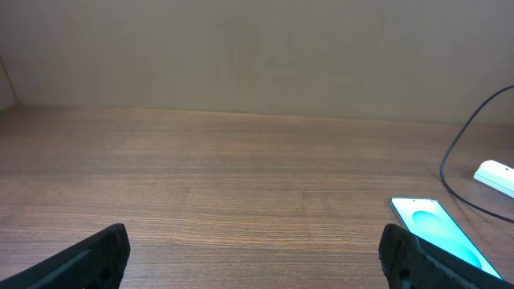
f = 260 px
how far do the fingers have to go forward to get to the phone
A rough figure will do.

About 20 cm

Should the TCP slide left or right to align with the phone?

Right

